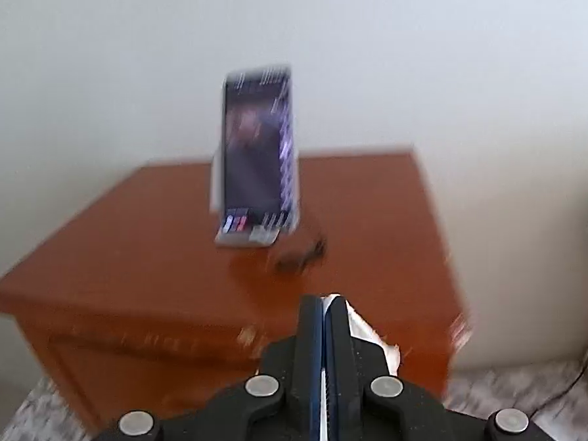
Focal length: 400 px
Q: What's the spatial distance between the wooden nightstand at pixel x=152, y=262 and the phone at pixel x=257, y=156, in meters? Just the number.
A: 0.153
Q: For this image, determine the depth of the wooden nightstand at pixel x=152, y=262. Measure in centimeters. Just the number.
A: 38.1
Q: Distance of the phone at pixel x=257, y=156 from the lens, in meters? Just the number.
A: 0.404
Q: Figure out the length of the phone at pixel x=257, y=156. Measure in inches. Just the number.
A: 7.2
